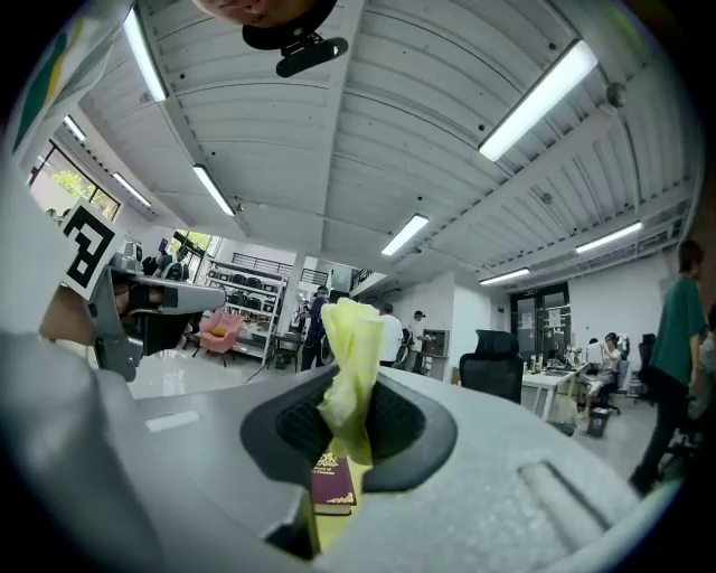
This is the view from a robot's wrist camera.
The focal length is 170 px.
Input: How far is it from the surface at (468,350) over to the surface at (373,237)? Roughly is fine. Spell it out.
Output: three hundred thirty-six centimetres
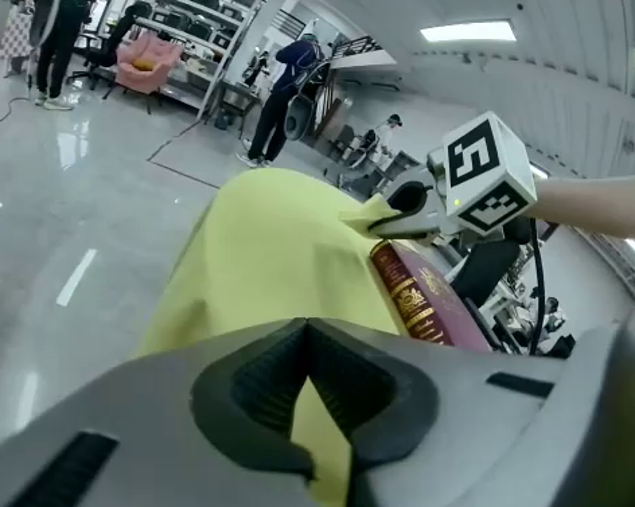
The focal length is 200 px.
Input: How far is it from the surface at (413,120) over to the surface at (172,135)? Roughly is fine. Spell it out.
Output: four hundred forty-two centimetres
